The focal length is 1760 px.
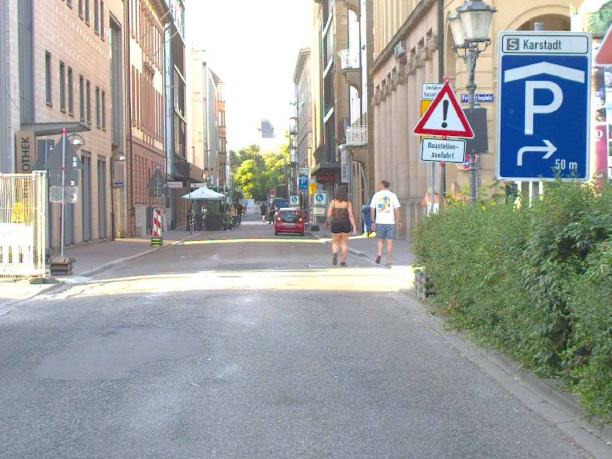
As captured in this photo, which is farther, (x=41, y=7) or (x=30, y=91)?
(x=41, y=7)

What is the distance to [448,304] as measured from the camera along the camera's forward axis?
22.8 m

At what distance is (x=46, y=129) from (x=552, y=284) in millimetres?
33911

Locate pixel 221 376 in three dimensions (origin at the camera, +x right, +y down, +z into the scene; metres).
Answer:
(-0.74, 1.28, 15.50)

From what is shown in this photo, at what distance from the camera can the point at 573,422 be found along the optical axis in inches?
479

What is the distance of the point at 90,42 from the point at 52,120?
10.7 metres

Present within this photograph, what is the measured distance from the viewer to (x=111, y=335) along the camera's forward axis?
20.7 meters

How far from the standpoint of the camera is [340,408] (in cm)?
1310

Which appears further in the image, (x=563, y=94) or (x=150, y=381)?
(x=563, y=94)

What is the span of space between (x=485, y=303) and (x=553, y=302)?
122 inches

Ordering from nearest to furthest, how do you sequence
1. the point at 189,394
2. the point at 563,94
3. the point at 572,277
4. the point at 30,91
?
the point at 572,277
the point at 189,394
the point at 563,94
the point at 30,91

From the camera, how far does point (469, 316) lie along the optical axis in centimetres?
2066

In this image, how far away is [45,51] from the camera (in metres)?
49.4

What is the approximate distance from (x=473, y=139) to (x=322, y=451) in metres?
13.3

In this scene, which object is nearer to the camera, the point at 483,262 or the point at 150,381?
the point at 150,381

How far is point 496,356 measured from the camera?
55.2 feet

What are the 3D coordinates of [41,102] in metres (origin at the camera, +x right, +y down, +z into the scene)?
(-7.38, -3.51, 49.06)

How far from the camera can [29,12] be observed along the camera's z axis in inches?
1783

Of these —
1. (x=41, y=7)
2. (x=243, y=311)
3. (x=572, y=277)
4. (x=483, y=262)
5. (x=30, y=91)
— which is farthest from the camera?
(x=41, y=7)

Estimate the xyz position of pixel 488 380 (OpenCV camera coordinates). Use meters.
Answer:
(1.59, 1.30, 15.38)

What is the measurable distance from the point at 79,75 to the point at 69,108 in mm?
3703

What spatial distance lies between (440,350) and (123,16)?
5598 cm

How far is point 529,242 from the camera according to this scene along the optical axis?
48.2 ft
